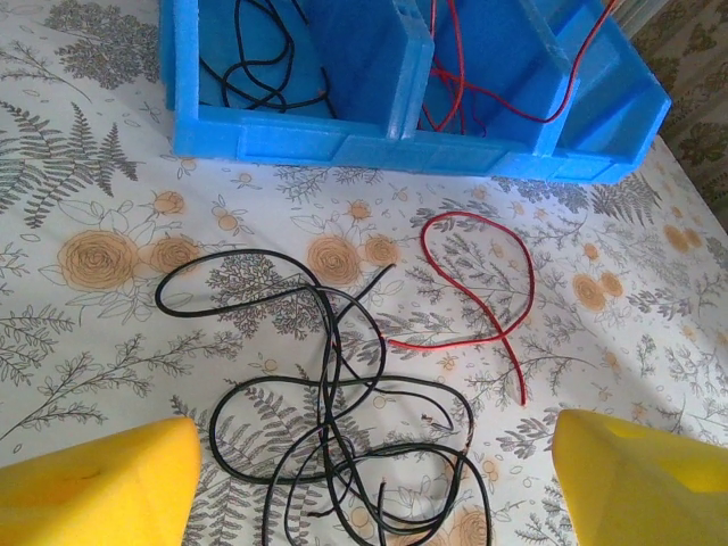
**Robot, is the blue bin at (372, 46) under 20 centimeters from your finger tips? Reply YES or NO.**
NO

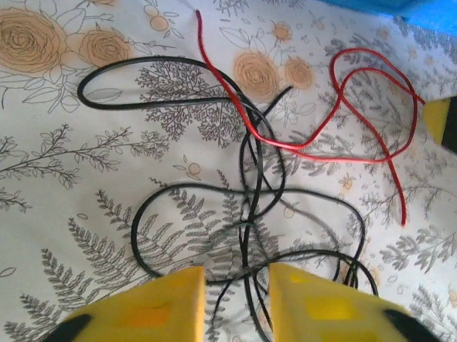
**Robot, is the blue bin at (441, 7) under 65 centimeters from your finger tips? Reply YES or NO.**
YES

